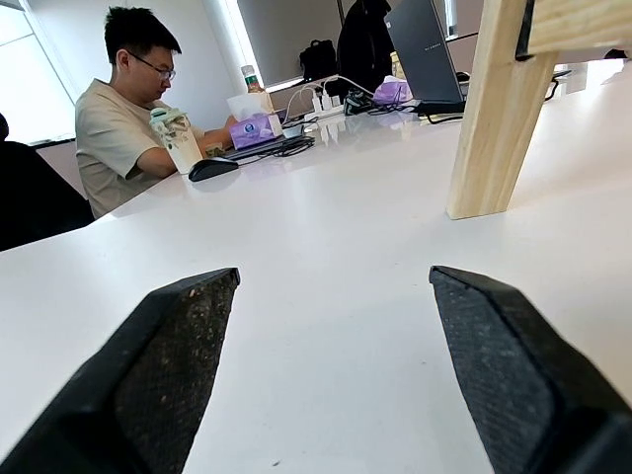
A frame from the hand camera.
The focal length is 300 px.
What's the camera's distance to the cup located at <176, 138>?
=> 72.7 centimeters
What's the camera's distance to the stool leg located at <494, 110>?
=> 16.3 centimeters
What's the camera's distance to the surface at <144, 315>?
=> 6.4 centimeters
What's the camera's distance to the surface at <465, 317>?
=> 7.6 centimeters
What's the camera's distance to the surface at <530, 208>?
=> 21.1 centimeters
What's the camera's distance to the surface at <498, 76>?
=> 15.2 centimeters
